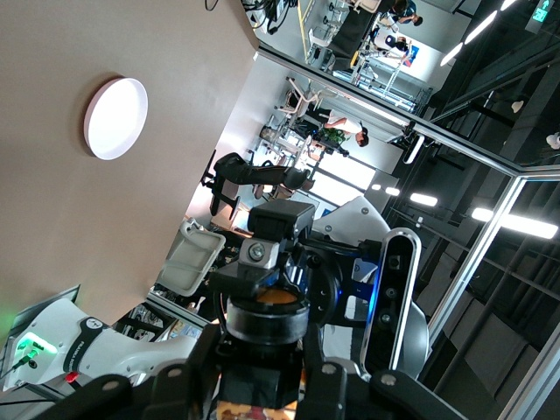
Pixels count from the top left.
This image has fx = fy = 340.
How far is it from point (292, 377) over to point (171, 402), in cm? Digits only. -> 5.6
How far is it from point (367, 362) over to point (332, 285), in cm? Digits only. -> 5.2
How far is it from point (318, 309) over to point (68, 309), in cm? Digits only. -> 87.3
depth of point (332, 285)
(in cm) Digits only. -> 22.7
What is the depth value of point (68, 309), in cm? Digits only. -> 86.2
